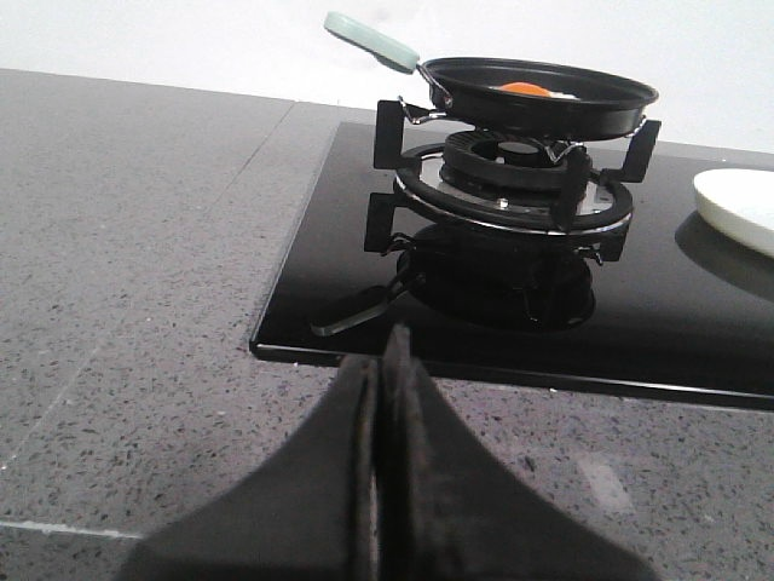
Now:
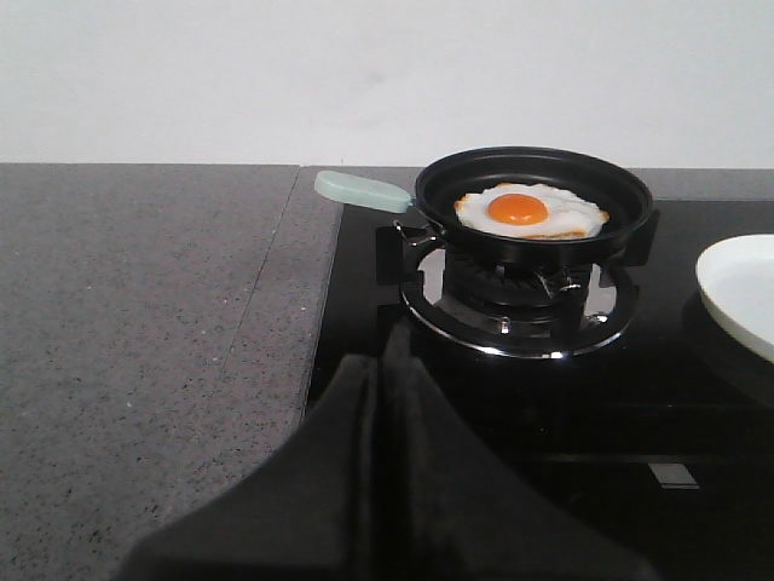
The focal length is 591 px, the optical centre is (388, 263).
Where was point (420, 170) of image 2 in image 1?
hidden
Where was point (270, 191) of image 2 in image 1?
[263, 112]
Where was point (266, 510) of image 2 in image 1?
on the gripper
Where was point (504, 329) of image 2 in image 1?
[503, 204]
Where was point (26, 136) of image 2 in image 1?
[16, 40]
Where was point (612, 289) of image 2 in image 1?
[609, 197]
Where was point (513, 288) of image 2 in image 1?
[513, 169]
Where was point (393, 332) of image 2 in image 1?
[387, 207]
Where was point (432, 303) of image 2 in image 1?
[429, 185]
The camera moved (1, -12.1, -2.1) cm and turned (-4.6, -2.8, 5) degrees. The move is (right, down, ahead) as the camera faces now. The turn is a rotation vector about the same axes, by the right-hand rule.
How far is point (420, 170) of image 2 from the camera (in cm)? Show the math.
Match in image 1: hidden, so can't triangulate
Estimated depth ≈ 70.1 cm
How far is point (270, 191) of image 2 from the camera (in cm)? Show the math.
Match in image 1: (263, 112)
Lens distortion: small
Without the rotation = (263, 112) rotated by (4.6, 2.8, -5) degrees = (275, 73)
Disparity in y = 73 - 191 = -118 px
Pixels from centre = 73 - 263 = -190 px
Depth = (focal length × move down - pixels from centre × move ahead) / disparity = (591 × (-12.1) - (-190) × (-2.1)) / (-118) = (-7151.1 - 399) / (-118) = -7550.1 / (-118) = 64.0 cm
